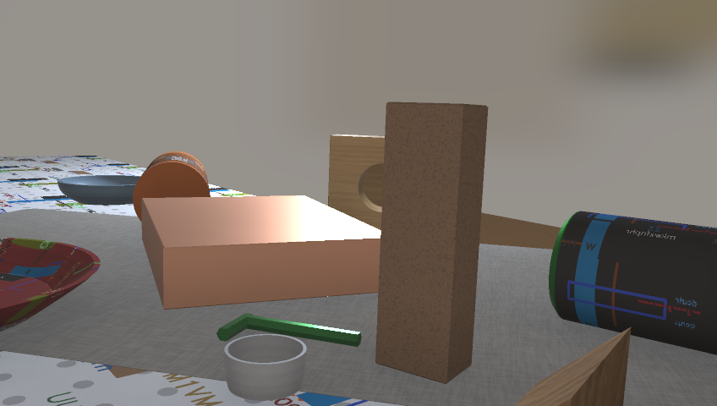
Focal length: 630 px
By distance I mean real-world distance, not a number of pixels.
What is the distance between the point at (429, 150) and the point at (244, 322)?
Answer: About 143 millimetres.
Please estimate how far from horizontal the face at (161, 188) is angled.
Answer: About 90 degrees.
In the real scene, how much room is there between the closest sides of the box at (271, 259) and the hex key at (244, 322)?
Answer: About 36 millimetres.
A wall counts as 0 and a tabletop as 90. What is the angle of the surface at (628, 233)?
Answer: About 56 degrees.
